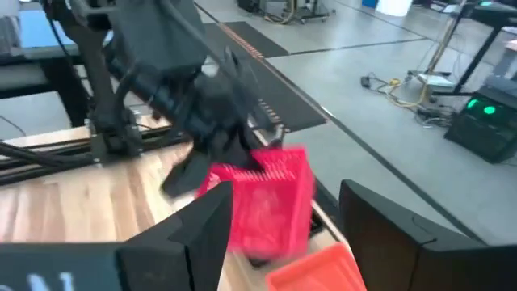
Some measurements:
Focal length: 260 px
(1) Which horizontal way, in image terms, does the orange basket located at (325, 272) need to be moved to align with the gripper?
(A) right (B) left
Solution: B
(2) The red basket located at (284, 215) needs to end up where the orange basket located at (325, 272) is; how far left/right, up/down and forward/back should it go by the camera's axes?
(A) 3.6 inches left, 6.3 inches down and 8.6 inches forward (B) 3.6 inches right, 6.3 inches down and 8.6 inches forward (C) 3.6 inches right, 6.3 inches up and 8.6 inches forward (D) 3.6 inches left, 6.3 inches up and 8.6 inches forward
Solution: B
